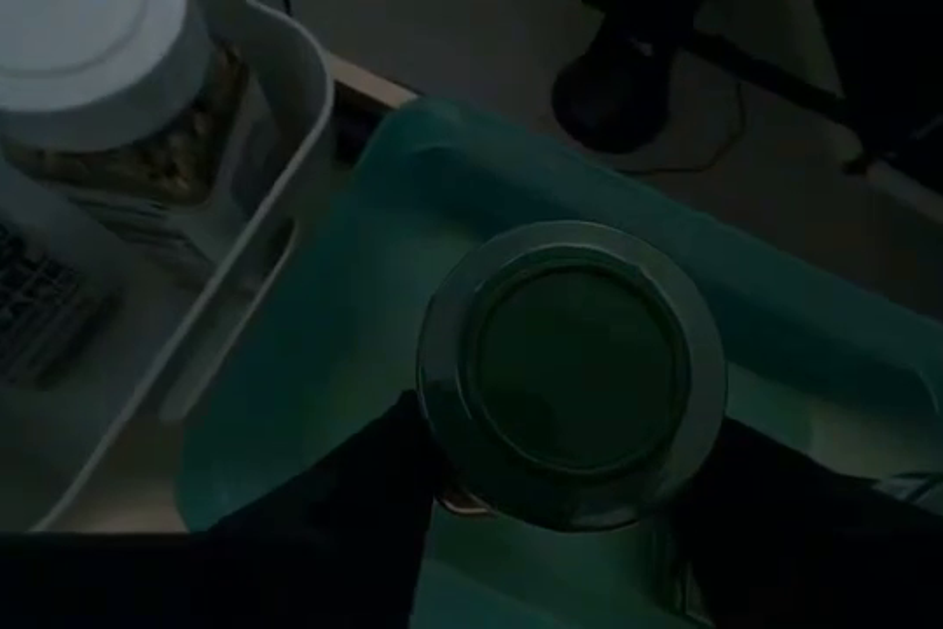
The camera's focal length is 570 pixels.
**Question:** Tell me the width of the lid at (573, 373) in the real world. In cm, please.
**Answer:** 4.4 cm

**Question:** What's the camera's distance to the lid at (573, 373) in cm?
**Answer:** 8.0 cm

